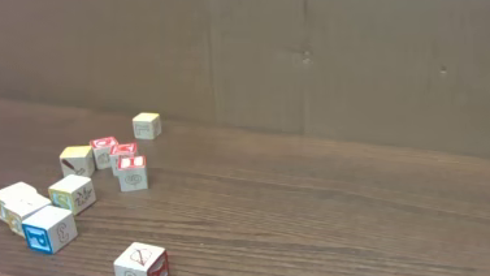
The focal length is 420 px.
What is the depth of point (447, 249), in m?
0.409
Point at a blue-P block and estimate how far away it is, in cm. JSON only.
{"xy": [37, 236], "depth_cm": 38.1}
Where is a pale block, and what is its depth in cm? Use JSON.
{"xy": [141, 264], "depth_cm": 33.5}
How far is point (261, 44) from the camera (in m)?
0.613
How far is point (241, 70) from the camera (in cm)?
63.9
